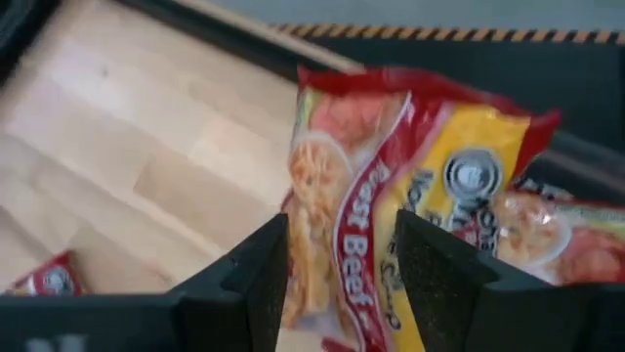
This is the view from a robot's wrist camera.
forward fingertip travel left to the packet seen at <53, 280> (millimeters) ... 111
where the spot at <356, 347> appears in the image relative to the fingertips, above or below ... below
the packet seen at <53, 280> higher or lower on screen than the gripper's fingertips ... lower
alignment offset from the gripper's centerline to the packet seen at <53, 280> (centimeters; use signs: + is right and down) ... [-22, 11]
